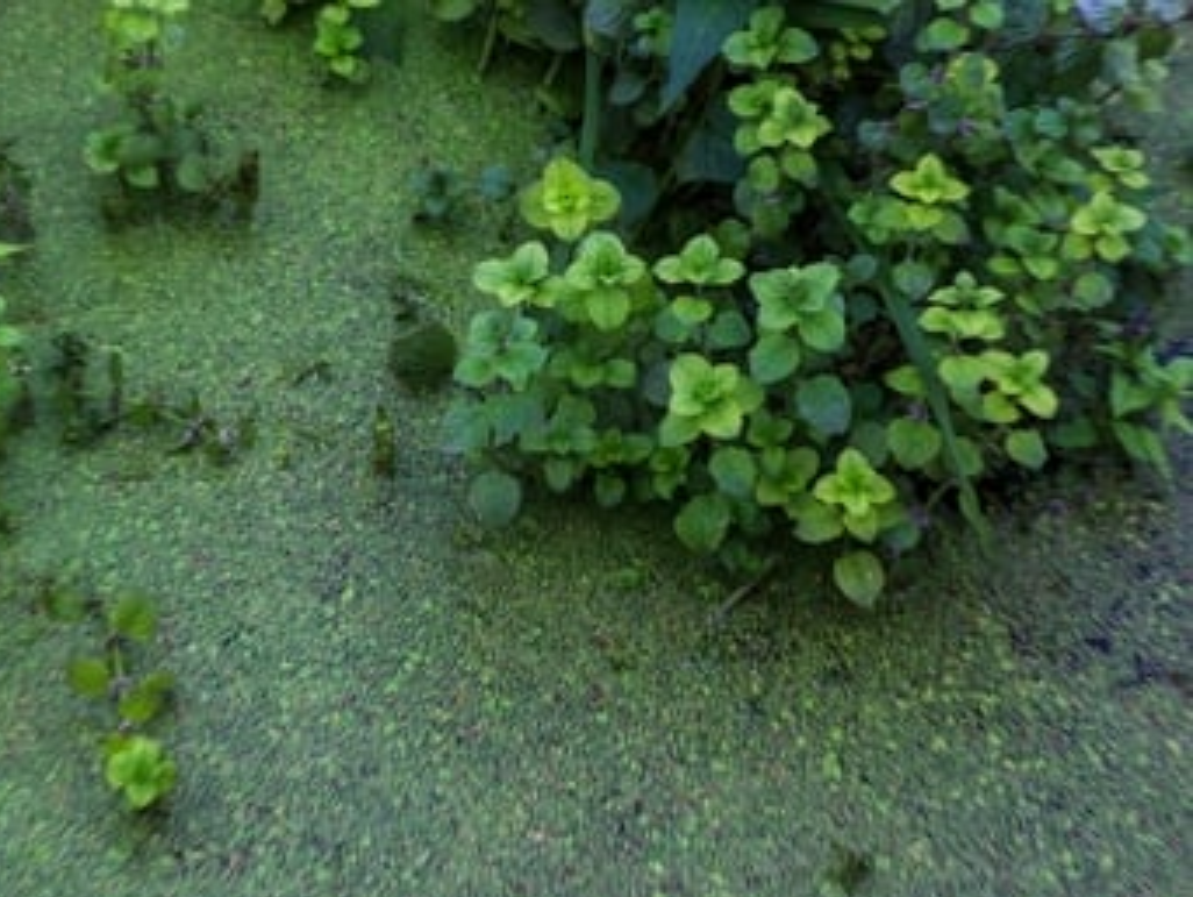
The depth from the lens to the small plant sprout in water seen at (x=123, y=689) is 1.2 m.
